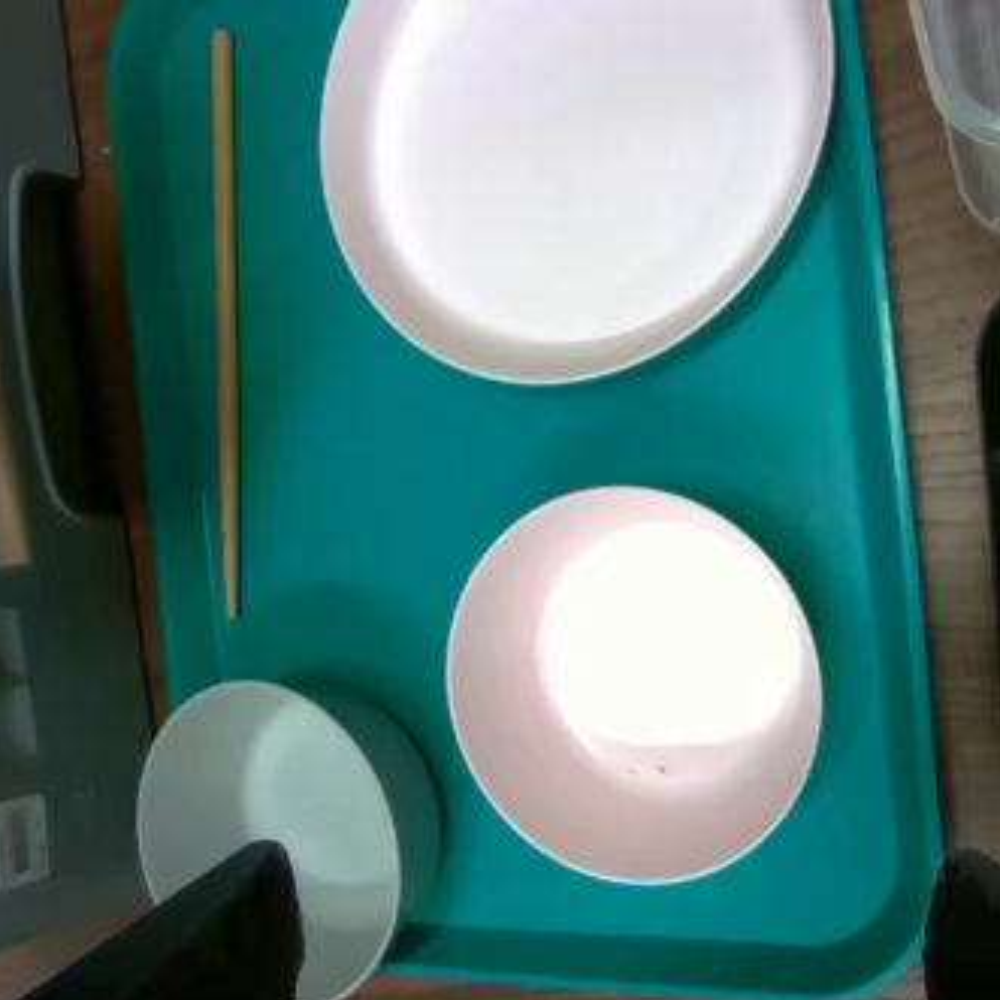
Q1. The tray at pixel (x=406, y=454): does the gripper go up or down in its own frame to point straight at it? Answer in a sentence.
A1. In the gripper's frame, pointing straight at the tray at pixel (x=406, y=454) requires the gripper to move down.

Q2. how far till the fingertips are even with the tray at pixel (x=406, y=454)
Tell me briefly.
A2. 28.3 centimeters.

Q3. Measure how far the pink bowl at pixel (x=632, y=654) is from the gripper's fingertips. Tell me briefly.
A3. 24.0 centimeters, roughly.

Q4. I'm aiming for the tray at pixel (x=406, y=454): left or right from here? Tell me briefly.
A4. Left for the tray at pixel (x=406, y=454).

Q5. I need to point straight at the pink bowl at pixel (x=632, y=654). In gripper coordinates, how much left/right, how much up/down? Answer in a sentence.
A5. The gripper should go 0.7 centimeters right and 10.3 centimeters down.

